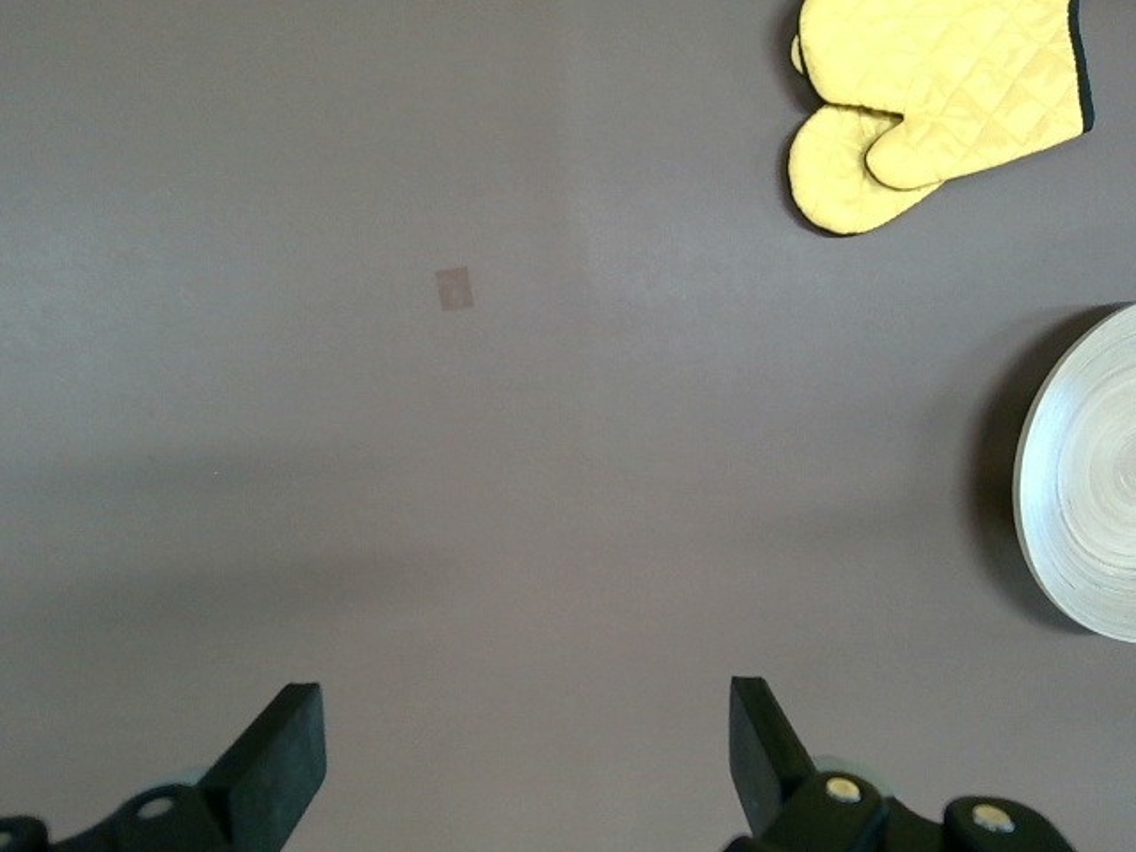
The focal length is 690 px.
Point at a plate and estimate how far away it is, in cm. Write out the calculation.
Location: (1074, 469)
Endpoints: (1074, 345), (1074, 618)
Span in pixels = 618 − 345 = 273 px
Physical span ≈ 22.7 cm
Distance from the camera = focal length × physical span ÷ span in pixels = 690 × 22.7 ÷ 273 = 57.4 cm
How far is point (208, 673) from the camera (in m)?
0.522
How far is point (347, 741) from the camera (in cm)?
54.3
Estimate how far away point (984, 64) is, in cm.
51.2
